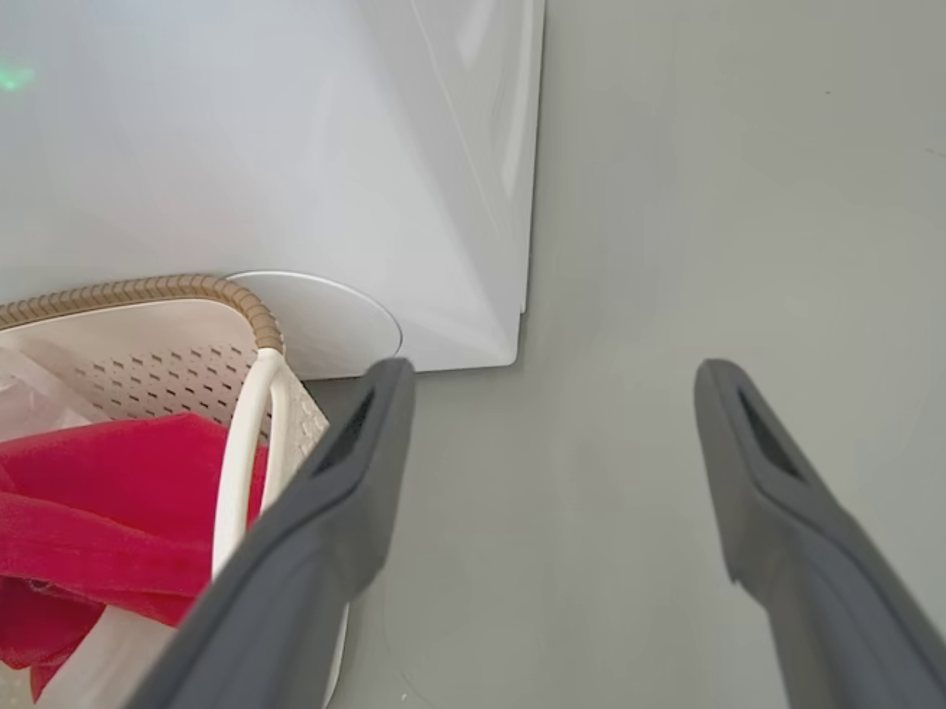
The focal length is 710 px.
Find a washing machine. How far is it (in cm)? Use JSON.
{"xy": [85, 25], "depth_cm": 23.7}
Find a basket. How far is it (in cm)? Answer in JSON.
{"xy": [162, 347], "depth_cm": 37.5}
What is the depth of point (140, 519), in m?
0.331
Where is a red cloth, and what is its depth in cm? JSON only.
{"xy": [78, 534], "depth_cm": 28.8}
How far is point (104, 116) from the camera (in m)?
0.268
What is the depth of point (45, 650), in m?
0.314
